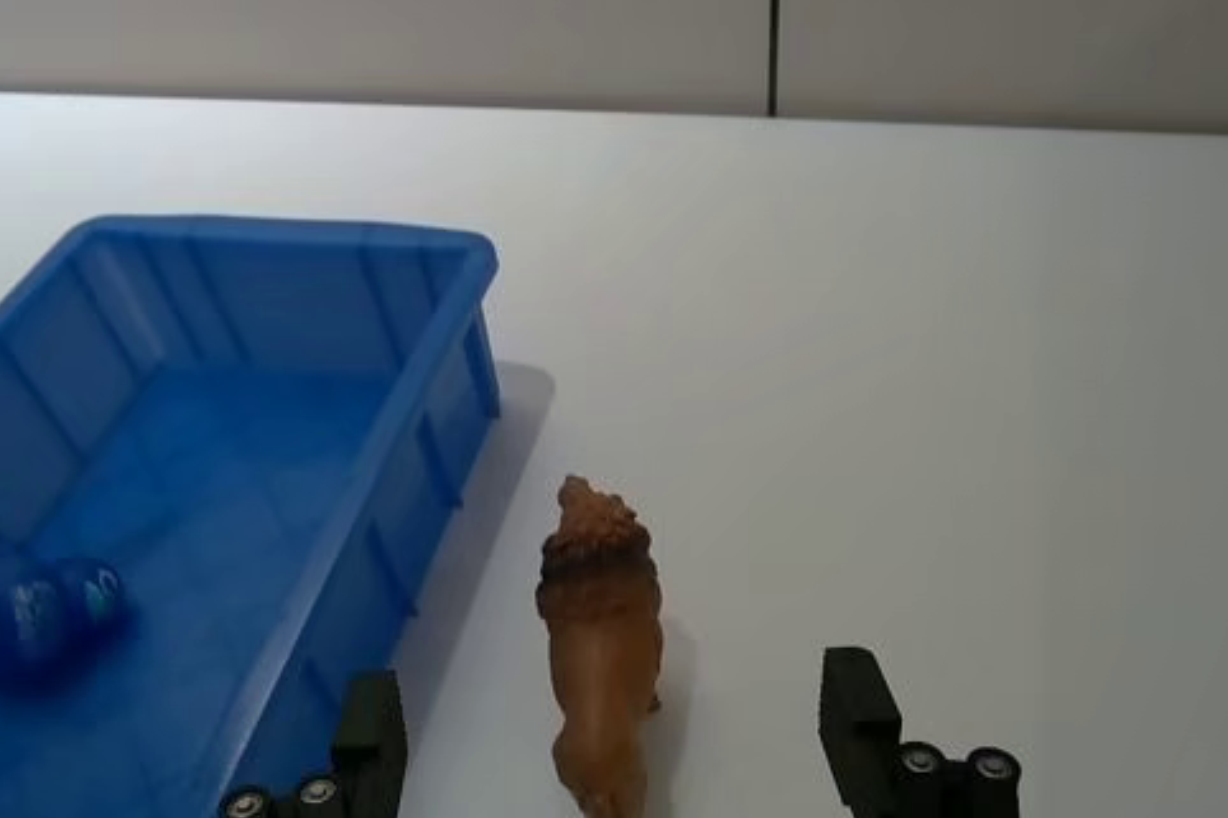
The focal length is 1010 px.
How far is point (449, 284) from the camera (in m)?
0.373
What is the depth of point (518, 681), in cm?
31.8
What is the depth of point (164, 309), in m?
0.419
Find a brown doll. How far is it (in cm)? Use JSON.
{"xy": [599, 679], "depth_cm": 25.8}
